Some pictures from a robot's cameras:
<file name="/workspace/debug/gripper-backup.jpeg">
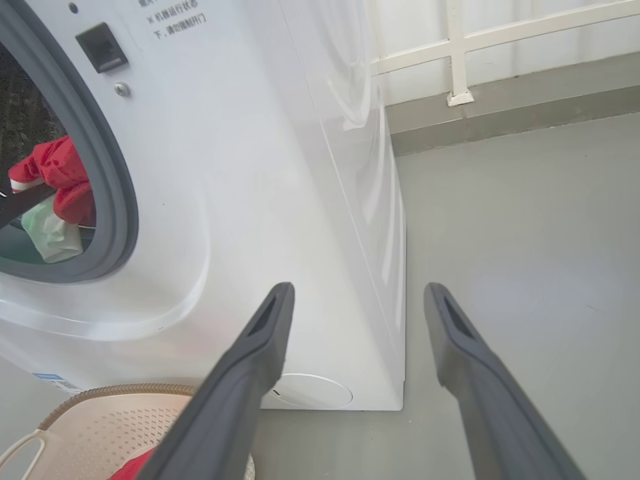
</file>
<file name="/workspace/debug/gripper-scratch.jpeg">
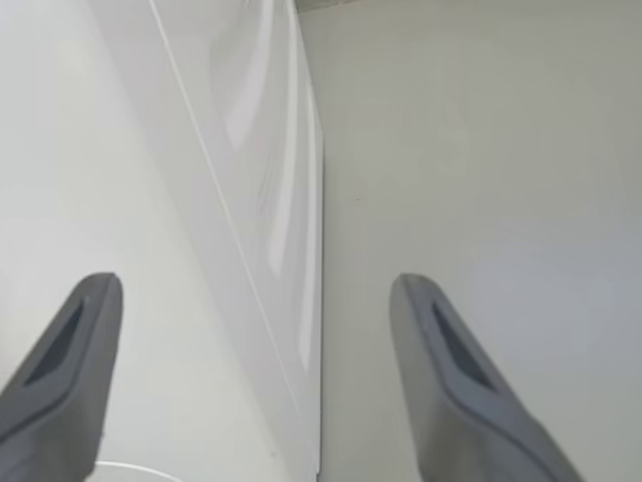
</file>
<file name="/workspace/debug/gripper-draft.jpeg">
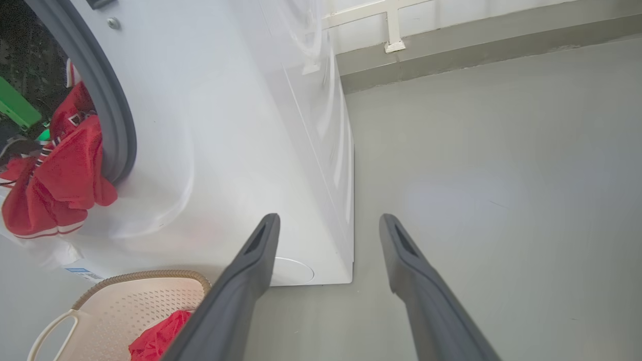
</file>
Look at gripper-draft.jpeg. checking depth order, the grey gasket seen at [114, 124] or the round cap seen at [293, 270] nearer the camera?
The grey gasket

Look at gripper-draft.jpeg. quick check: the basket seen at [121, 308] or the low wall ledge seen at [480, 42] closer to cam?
The basket

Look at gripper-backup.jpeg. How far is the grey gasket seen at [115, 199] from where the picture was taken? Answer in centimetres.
24.5 cm

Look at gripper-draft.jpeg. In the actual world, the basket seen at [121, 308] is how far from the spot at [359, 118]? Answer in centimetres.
68.6 cm

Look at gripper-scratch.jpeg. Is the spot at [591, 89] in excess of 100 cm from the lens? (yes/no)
No

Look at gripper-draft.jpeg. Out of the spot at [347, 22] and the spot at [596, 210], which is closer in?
The spot at [596, 210]

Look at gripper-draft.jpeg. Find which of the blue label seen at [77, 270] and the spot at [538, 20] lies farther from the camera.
The spot at [538, 20]

